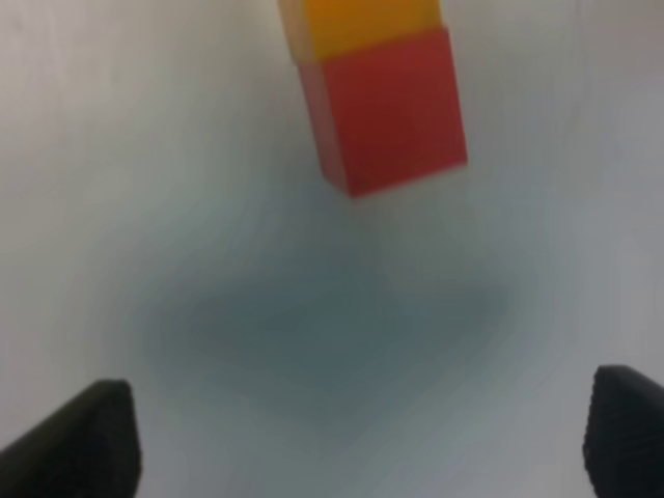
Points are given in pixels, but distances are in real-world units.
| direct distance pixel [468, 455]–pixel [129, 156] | 19.0 centimetres. |
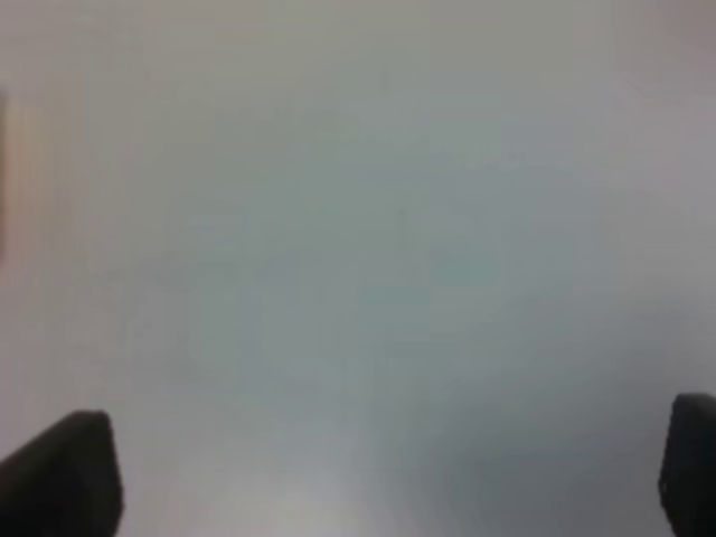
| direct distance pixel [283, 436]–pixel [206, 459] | 4.2 centimetres. |
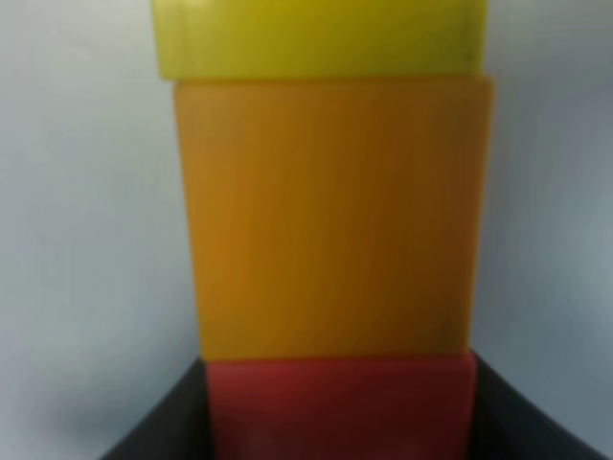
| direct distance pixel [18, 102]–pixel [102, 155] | 1.8 centimetres. |
